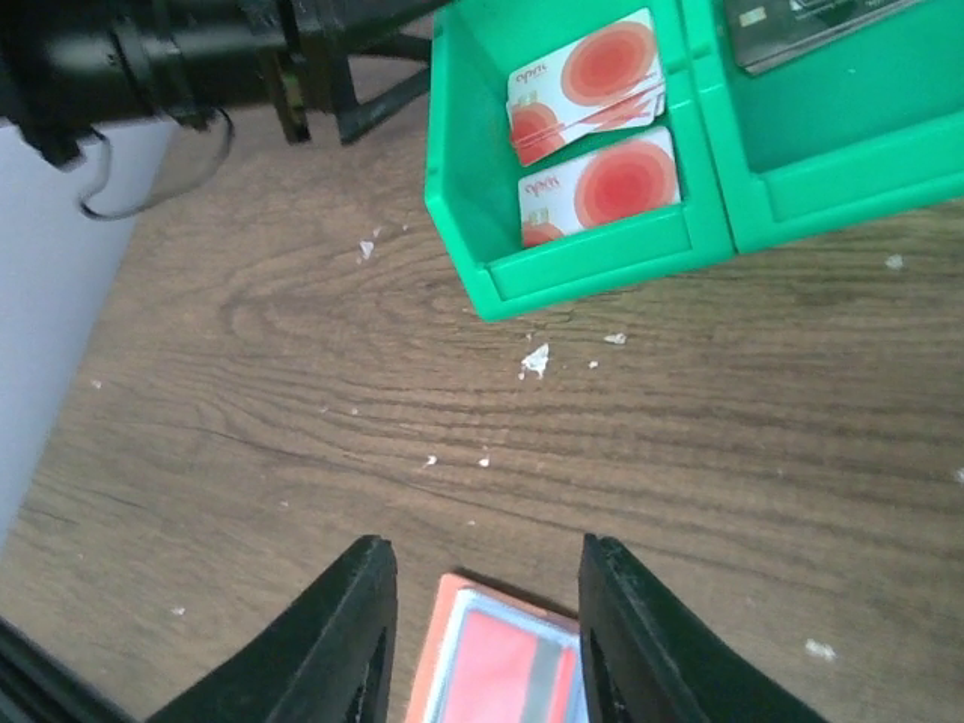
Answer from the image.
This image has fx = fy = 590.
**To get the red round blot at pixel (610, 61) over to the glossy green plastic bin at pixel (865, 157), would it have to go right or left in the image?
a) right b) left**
a

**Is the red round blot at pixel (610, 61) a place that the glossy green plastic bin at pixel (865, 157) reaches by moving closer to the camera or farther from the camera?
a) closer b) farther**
b

